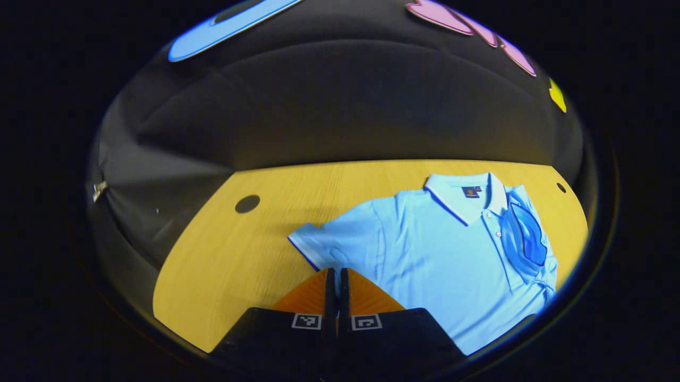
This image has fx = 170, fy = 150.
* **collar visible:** Y
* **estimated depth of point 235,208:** 27.2 centimetres
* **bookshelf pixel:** no bookshelf in this image
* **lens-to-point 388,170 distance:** 31.9 centimetres
